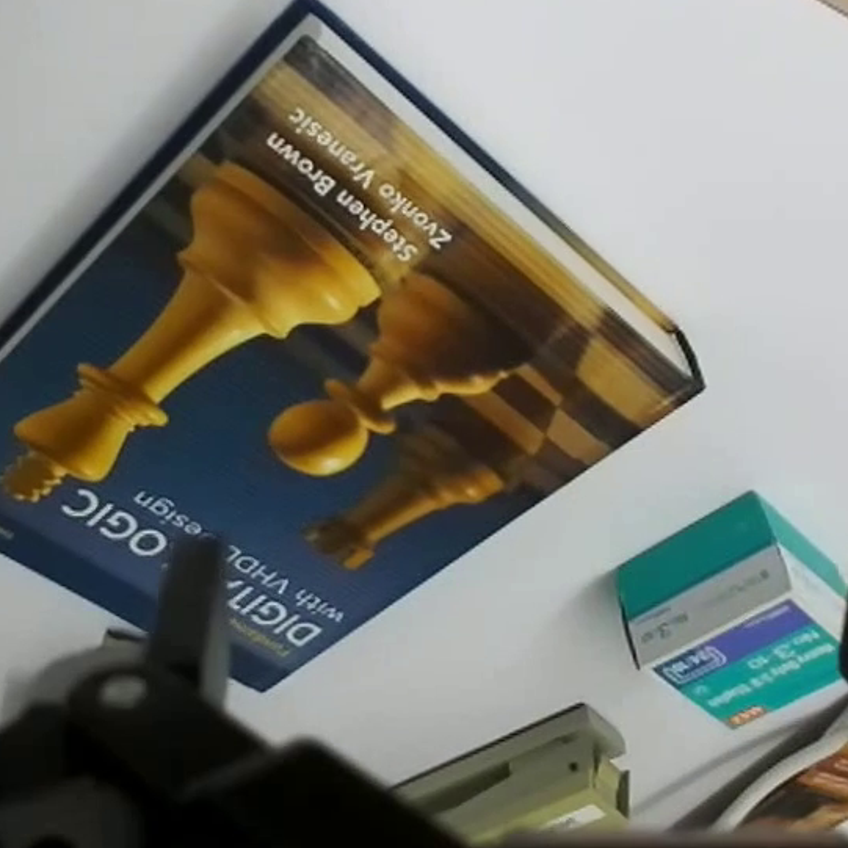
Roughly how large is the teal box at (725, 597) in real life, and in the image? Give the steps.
Real span ≈ 8.5 cm
Edge pixels: (686, 529), (787, 703)
Span in the image = √((787 - 686)² + (703 - 529)²) = 201 px
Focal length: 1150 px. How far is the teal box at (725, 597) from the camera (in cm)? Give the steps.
Distance from the camera = focal length × real span / span in the image = 1150 × 8.5 / 201 = 48.6 cm
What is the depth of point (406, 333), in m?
0.389
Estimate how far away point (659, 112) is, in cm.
37.7
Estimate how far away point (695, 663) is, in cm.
48.0
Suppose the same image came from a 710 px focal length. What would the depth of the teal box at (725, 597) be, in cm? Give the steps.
Distance from the camera = focal length × real span / span in the image = 710 × 8.5 / 201 = 30.0 cm
